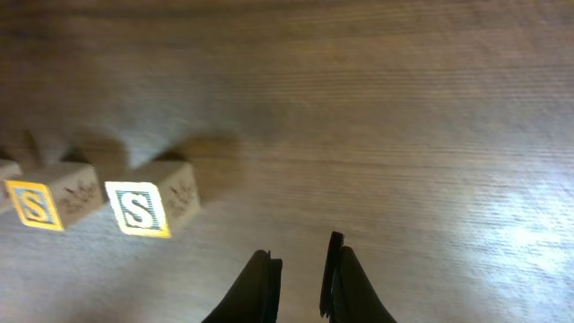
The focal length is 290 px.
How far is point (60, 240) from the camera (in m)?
0.223
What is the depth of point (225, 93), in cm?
14.6
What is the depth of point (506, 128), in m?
0.119
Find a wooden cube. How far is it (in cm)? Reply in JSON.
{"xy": [154, 198], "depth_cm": 14.0}
